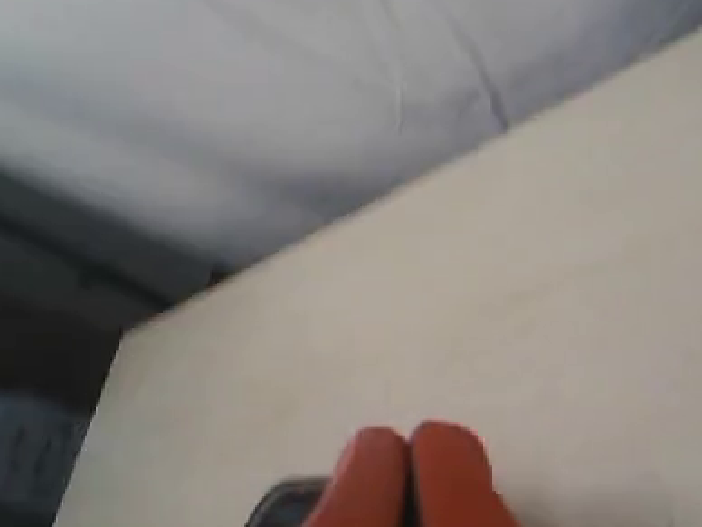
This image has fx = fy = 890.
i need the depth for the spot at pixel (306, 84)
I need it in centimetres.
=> That's 76.4 centimetres.
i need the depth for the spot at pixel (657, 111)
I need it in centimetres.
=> That's 58.1 centimetres.
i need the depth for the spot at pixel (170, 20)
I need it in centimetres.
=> That's 72.7 centimetres.
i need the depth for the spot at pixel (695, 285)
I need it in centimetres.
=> That's 48.6 centimetres.
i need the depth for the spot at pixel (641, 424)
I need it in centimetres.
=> That's 47.1 centimetres.
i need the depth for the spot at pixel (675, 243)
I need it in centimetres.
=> That's 51.4 centimetres.
